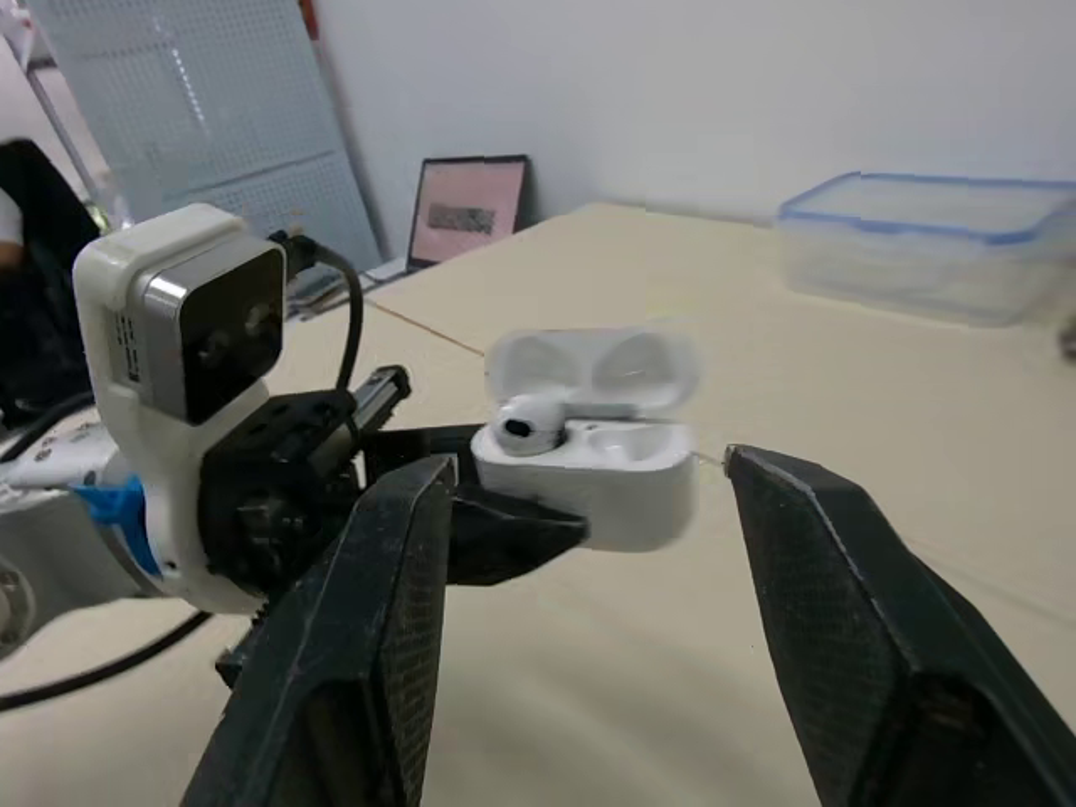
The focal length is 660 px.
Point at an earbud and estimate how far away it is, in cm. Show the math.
Position in the image: (528, 427)
Opposite edges: (493, 425), (564, 425)
Size in the image = 564 - 493 = 71 px
Real size ≈ 1.8 cm
Distance = focal length * real size / size in the image = 660 * 1.8 / 71 = 16.7 cm
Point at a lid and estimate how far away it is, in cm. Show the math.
Position in the image: (611, 370)
Opposite edges: (590, 330), (594, 416)
Size in the image = sqrt((594 - 590)^2 + (416 - 330)^2) = 86 px
Real size ≈ 2.0 cm
Distance = focal length * real size / size in the image = 660 * 2.0 / 86 = 15.3 cm
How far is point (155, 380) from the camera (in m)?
0.162
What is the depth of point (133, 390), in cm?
16.5
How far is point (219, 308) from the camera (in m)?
0.165
